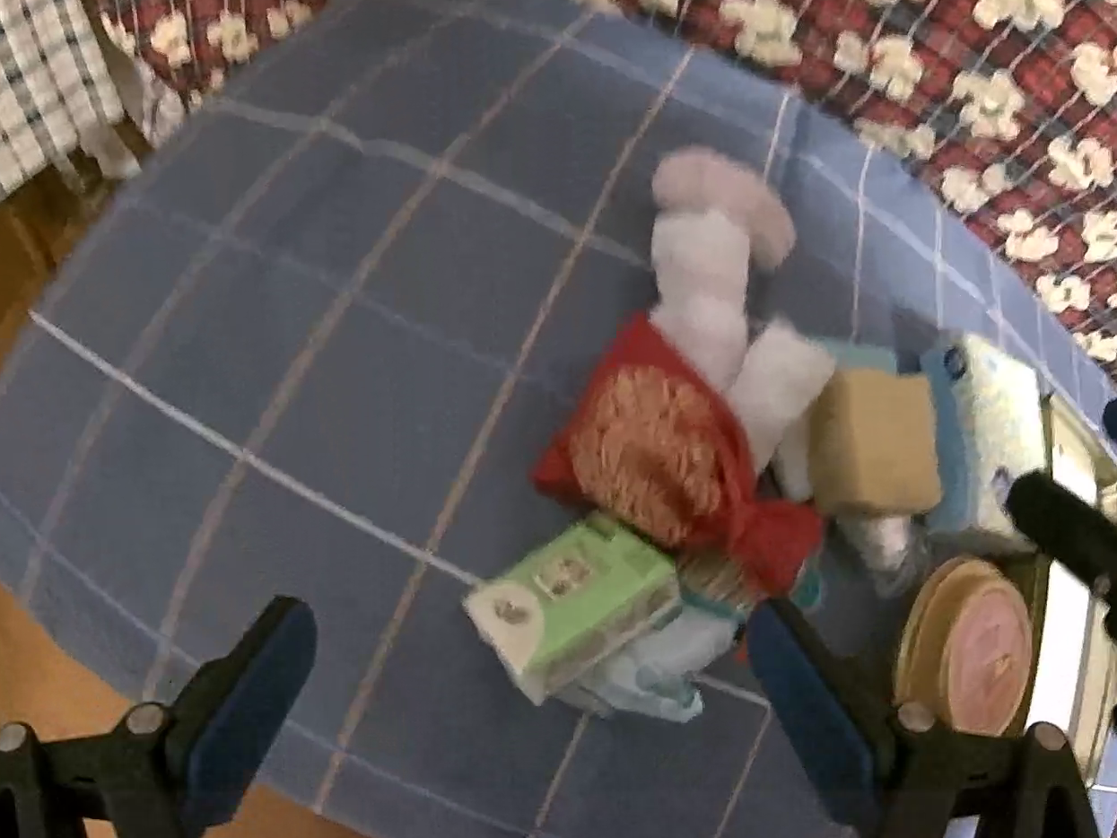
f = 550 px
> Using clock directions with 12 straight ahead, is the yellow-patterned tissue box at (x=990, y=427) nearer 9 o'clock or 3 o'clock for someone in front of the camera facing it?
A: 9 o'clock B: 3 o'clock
A
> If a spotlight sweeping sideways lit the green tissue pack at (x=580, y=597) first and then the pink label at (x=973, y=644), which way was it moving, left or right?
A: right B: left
A
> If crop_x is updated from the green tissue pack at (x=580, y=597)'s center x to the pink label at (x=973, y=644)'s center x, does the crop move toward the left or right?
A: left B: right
B
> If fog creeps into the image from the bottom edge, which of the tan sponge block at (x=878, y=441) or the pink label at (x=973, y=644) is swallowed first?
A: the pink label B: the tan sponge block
A
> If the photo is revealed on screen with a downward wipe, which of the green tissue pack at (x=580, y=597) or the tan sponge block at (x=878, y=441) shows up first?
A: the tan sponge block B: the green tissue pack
A
